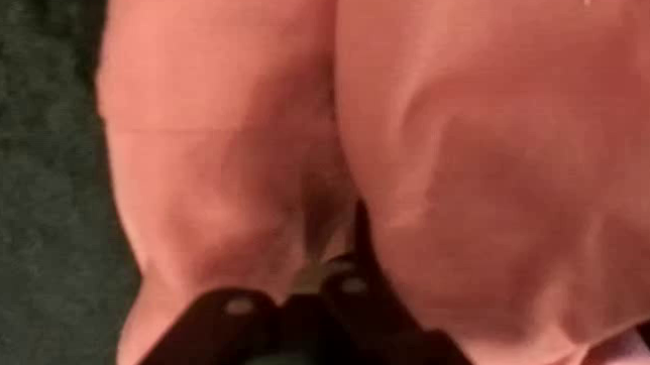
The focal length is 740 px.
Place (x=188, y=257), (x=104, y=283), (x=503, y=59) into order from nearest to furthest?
1. (x=503, y=59)
2. (x=188, y=257)
3. (x=104, y=283)

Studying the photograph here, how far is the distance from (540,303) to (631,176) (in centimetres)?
2.6

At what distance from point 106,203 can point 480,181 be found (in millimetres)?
91

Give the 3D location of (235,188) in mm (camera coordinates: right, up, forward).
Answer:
(-16, -1, 139)

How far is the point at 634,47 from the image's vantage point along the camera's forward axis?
0.118m

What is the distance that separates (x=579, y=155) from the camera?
0.118 metres

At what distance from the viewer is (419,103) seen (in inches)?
4.85

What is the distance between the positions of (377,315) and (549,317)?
0.030m

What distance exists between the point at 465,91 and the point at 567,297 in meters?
0.039

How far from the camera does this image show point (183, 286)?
0.143 m

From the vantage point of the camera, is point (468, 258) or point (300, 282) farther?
point (300, 282)

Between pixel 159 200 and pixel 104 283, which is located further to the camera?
pixel 104 283

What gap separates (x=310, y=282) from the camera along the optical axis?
0.145 meters

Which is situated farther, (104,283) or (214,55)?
(104,283)

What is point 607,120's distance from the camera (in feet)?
0.387

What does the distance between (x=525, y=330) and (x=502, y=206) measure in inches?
0.85

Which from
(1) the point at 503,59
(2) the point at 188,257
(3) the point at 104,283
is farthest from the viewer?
(3) the point at 104,283

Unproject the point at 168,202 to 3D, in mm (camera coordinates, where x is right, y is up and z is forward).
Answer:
(-29, -4, 139)

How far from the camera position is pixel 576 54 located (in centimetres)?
11.9

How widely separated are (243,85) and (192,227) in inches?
1.12

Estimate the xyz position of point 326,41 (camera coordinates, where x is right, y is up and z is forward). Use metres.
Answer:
(0.000, 0.026, 0.136)

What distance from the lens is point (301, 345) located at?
11.8 centimetres

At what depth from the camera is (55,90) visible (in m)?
0.162
